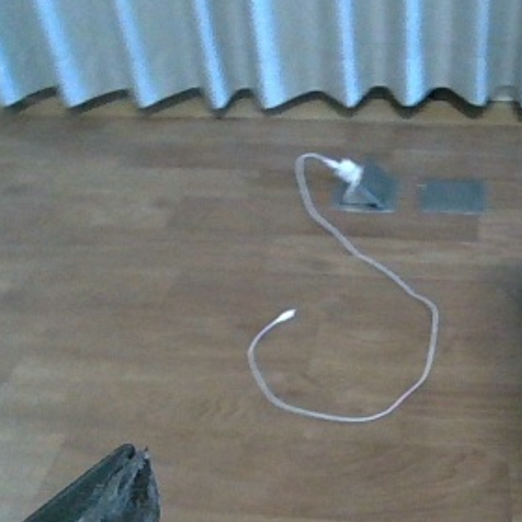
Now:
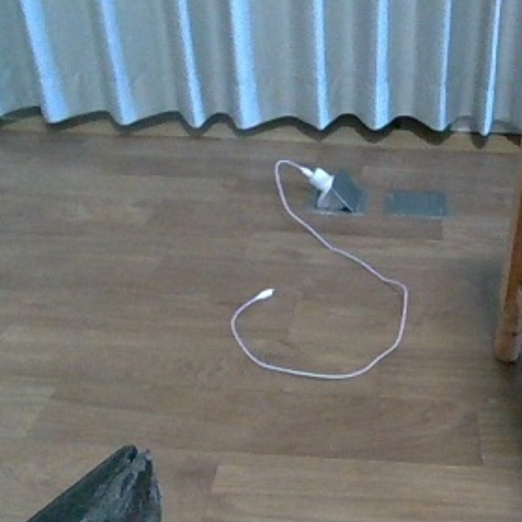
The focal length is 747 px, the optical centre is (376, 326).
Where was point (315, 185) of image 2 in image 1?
[342, 177]
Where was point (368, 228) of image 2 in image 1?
[397, 228]
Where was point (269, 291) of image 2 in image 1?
[290, 312]
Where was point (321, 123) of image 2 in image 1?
[349, 100]
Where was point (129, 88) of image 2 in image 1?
[147, 69]
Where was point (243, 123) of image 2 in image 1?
[267, 102]
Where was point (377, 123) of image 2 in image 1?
[410, 99]
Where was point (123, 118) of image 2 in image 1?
[144, 99]
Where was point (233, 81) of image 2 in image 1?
[256, 58]
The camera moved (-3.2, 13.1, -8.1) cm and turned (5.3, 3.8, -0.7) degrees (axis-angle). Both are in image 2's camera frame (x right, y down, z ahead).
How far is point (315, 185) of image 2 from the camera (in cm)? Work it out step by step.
Same point in image 1: (342, 177)
Lens distortion: small
Corrected for the turn = (342, 177) rotated by (-5.3, -3.8, 0.7) degrees = (294, 246)
Disparity in y = 246 - 185 = 61 px
Pixels from centre = 246 - 326 = -80 px
Depth = (focal length * move down - pixels from centre * move ahead) / disparity = (747 * 13.1 - (-80) * (-8.1)) / 61 = (9785.7 - 648) / 61 = 9137.7 / 61 = 149.8 cm
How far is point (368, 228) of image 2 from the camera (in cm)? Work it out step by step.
Same point in image 1: (397, 228)
Lens distortion: small
Corrected for the turn = (397, 228) rotated by (-5.3, -3.8, 0.7) degrees = (348, 298)
Disparity in y = 298 - 228 = 70 px
Pixels from centre = 298 - 326 = -28 px
Depth = (focal length * move down - pixels from centre * move ahead) / disparity = (747 * 13.1 - (-28) * (-8.1)) / 70 = (9785.7 - 226.8) / 70 = 9558.9 / 70 = 136.6 cm
